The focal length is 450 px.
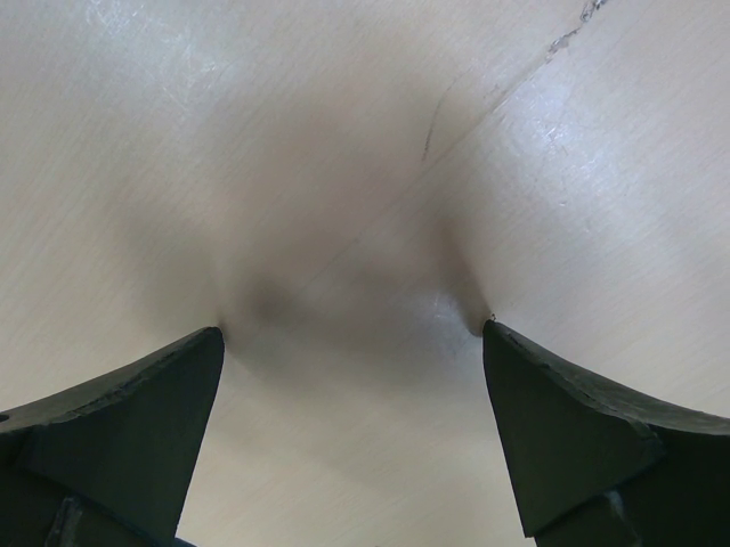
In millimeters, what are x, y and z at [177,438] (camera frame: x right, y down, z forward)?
(-48, 41, 113)

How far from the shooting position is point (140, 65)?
112 mm

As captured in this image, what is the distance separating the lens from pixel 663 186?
12.8 centimetres

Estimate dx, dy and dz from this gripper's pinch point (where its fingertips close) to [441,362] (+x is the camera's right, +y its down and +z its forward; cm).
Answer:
(3.2, 1.1, 1.1)

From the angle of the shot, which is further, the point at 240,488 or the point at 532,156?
the point at 240,488

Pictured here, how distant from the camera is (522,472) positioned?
0.368ft

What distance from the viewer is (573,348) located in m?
0.157

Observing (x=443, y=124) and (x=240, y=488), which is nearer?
(x=443, y=124)

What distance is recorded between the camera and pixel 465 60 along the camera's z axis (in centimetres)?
11.2

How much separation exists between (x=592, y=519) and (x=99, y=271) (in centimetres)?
14.6

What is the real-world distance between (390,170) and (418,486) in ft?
0.454

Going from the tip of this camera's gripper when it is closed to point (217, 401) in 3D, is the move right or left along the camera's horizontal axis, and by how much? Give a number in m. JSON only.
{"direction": "left", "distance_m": 0.051}

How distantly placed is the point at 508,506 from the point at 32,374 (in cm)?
20.1

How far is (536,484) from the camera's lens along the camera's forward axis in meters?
0.103

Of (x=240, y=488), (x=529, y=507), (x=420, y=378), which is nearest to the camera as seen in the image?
(x=529, y=507)

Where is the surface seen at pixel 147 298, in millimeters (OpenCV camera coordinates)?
(-72, 7, 146)

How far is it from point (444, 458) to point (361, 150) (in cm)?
13.0

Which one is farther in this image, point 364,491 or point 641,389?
point 364,491

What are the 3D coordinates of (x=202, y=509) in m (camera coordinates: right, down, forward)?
(-0.074, 0.105, 0.201)

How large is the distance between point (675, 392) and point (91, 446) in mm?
187

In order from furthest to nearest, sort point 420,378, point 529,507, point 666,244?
point 420,378 → point 666,244 → point 529,507

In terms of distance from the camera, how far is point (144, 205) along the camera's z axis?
13.1 centimetres

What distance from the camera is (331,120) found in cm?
11.9

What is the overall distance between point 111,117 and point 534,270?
129 millimetres

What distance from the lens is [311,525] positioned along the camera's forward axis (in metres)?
0.207

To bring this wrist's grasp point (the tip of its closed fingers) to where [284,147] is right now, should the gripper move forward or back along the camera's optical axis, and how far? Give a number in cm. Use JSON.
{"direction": "back", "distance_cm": 2.6}

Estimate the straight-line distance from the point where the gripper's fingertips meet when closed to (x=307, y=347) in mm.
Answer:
18
